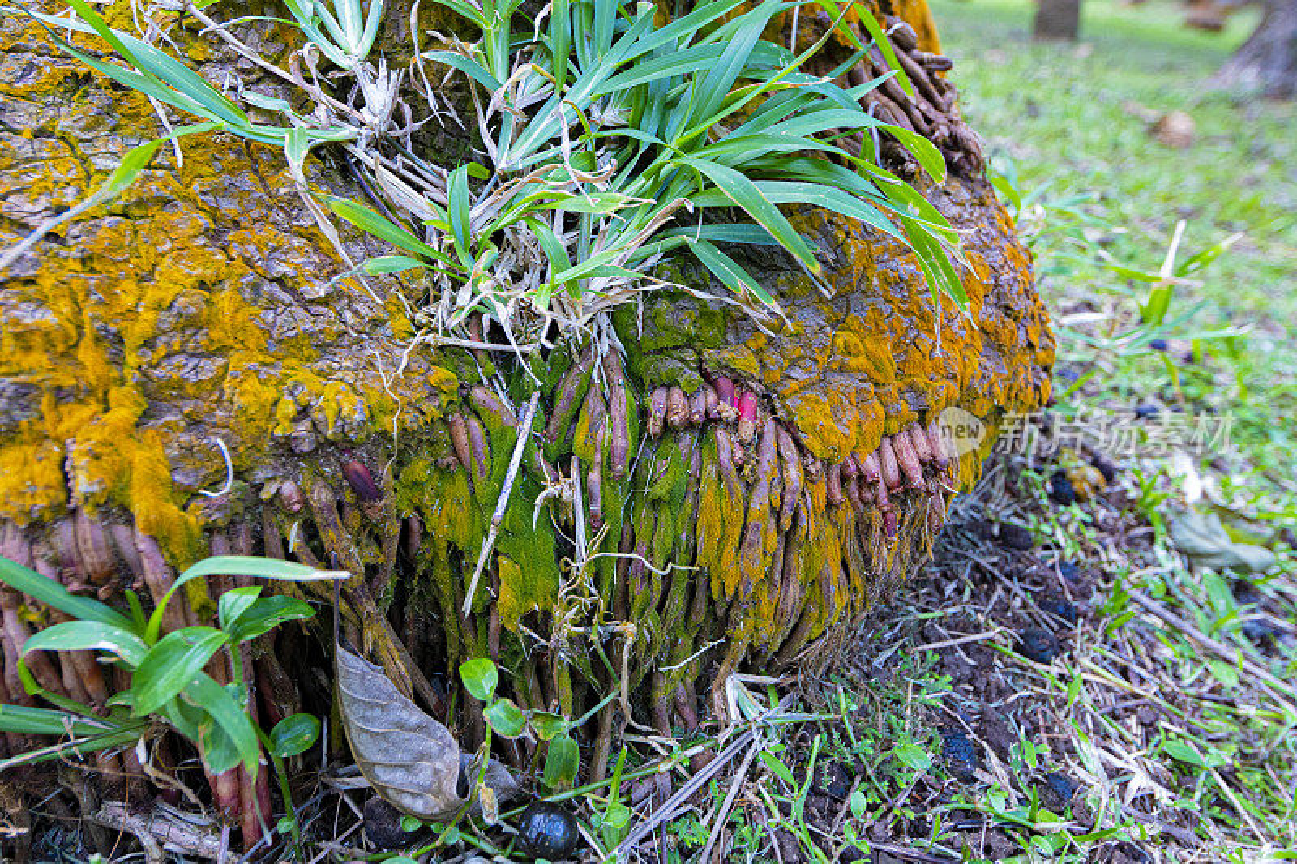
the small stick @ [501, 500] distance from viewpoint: 53 centimetres
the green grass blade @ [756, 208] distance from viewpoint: 51 centimetres
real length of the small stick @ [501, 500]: 14 centimetres
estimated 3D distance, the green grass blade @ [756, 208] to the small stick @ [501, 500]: 22 centimetres
